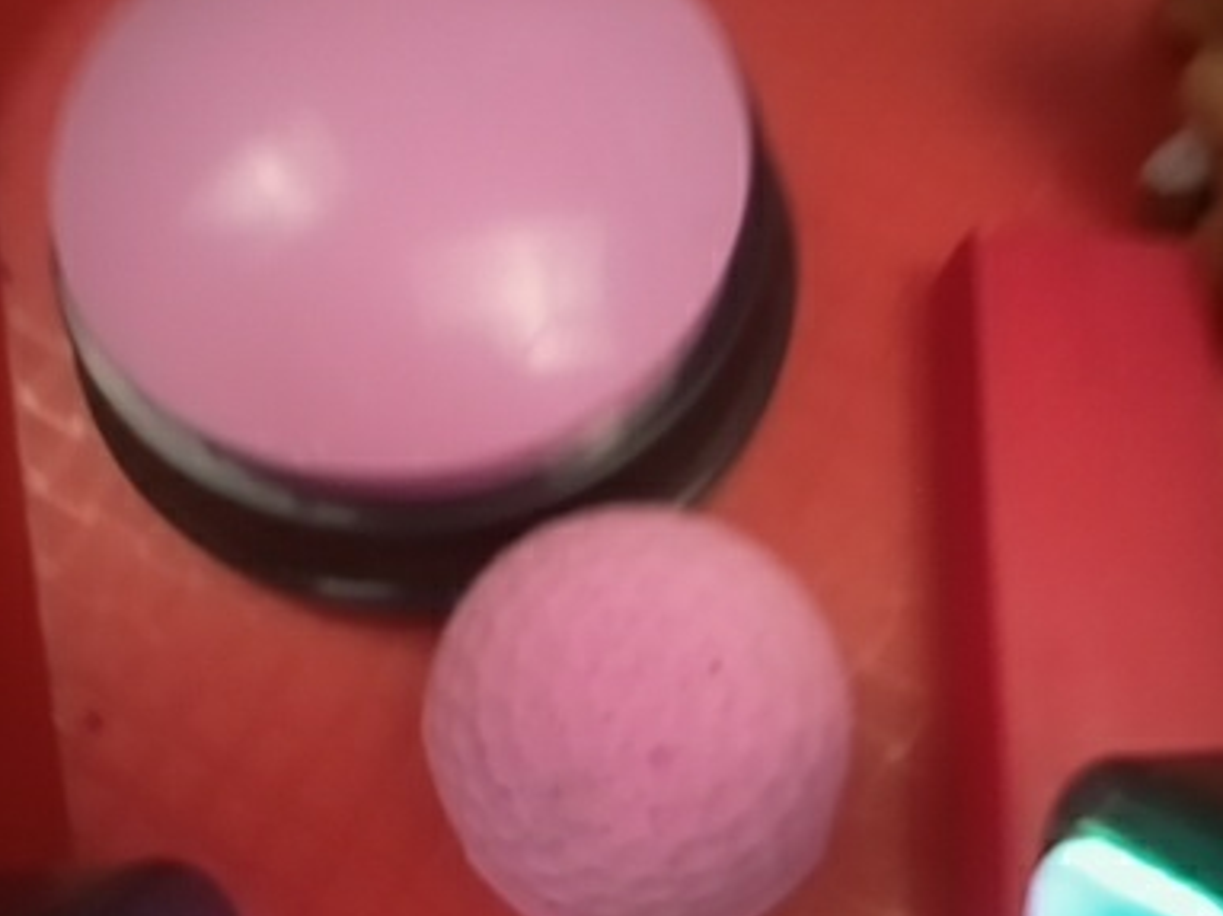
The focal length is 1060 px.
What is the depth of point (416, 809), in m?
0.12
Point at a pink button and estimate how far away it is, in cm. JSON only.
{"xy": [403, 167], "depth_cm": 9.7}
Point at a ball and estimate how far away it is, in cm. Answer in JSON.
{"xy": [637, 722], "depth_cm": 8.5}
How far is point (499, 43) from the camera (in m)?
0.10
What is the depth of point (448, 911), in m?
0.12
